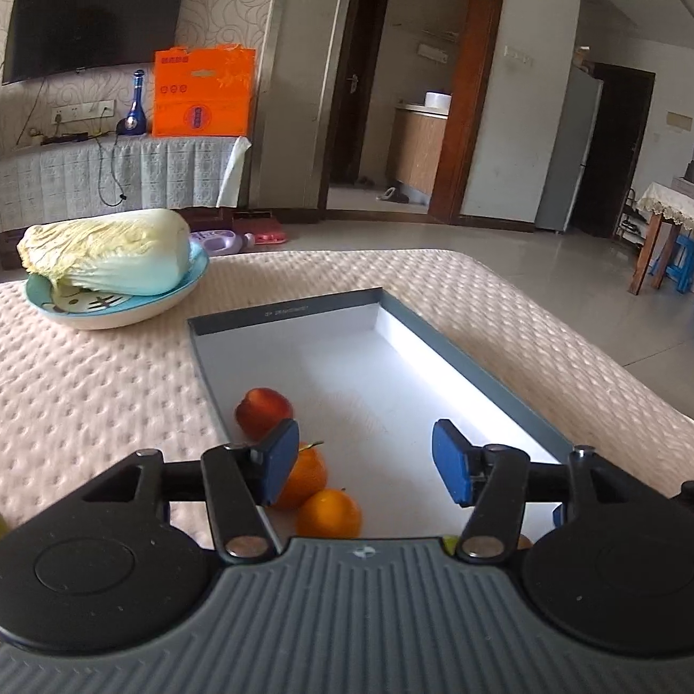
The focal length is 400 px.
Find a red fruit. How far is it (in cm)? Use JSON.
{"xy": [261, 408], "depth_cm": 22.1}
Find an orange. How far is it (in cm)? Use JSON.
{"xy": [330, 514], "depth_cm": 16.9}
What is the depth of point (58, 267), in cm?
29.7
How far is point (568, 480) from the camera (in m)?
0.082
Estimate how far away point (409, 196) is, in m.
3.165
